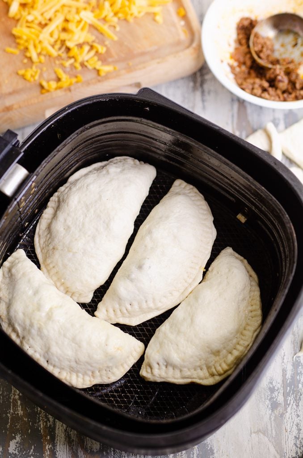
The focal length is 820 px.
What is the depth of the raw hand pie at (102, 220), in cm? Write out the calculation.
Endpoints: (129, 156), (61, 292)
Real size ≈ 12.9 cm
Size in the image = √((129 − 61)² + (292 − 156)²) = 152 px
Depth = focal length × real size ÷ size in the image = 820 × 12.9 ÷ 152 = 69.6 cm
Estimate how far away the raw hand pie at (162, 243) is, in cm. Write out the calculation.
Endpoints: (194, 187), (121, 324)
Real size ≈ 13.2 cm
Size in the image = √((194 − 121)² + (324 − 187)²) = 155 px
Depth = focal length × real size ÷ size in the image = 820 × 13.2 ÷ 155 = 69.8 cm
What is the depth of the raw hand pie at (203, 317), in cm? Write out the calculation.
Endpoints: (246, 260), (147, 380)
Real size ≈ 13.0 cm
Size in the image = √((246 − 147)² + (380 − 260)²) = 156 px
Depth = focal length × real size ÷ size in the image = 820 × 13.0 ÷ 156 = 68.3 cm
